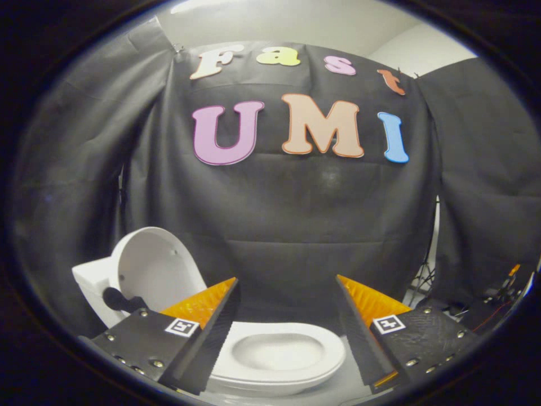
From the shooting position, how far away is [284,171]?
690mm

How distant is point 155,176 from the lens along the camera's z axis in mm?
691

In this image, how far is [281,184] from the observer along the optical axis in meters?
0.692

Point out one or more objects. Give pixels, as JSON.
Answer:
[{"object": "raised lid", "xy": [156, 270]}, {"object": "seat", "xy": [283, 355]}, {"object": "tank", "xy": [89, 285]}]

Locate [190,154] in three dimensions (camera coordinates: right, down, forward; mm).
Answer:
(-344, -239, 716)

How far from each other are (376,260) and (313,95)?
884mm

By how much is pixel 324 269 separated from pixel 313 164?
48.4 centimetres

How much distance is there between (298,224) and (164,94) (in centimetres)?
101.2

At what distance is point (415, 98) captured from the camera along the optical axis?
687 millimetres

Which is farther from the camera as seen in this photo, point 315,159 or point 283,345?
point 315,159

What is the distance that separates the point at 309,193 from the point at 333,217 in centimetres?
14.2

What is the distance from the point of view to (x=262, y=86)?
0.675 meters

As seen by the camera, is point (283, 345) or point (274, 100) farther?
point (274, 100)

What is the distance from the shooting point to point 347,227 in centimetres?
67.8

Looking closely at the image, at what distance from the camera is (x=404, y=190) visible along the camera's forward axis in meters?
0.676

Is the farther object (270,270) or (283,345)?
(270,270)

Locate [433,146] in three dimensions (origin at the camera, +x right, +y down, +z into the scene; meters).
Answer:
(0.902, -0.386, 0.692)

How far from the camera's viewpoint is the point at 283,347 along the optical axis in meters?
0.386
